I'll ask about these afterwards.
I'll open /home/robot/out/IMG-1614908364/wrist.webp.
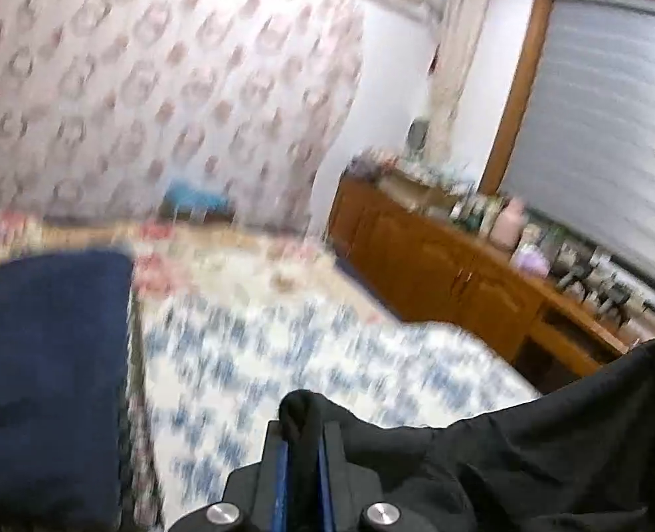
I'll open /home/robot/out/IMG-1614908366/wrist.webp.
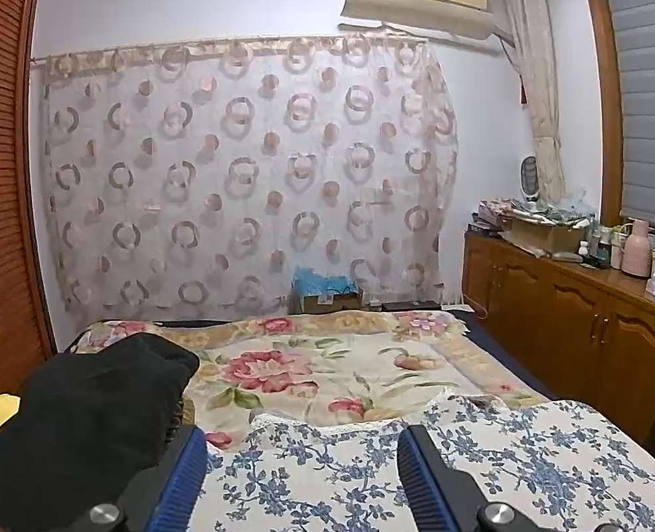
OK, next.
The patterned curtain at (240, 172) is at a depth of 2.04 m.
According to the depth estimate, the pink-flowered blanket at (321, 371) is 1.17 m from the camera.
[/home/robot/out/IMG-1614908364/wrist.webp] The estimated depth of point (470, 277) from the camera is 1.69 m.
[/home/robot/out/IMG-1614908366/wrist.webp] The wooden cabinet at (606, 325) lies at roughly 1.30 m from the camera.
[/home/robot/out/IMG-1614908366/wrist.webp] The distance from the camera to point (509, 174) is 2.36 m.
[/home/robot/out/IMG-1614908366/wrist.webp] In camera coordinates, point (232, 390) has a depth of 1.05 m.
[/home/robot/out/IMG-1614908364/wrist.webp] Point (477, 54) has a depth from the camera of 2.12 m.
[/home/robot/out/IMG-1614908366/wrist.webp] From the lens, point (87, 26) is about 1.67 m away.
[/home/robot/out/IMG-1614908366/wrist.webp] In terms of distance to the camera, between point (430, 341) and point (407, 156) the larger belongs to point (407, 156).
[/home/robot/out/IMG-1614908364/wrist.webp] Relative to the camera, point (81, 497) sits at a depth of 0.17 m.
